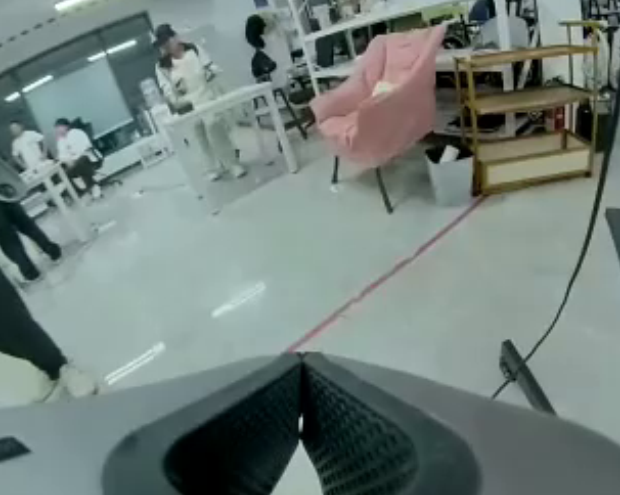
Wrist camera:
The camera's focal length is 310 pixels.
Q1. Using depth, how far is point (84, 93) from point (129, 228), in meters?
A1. 3.19

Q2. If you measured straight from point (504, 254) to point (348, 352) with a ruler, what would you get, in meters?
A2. 0.74

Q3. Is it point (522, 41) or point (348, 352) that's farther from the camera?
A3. point (522, 41)

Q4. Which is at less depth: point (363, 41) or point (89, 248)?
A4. point (89, 248)

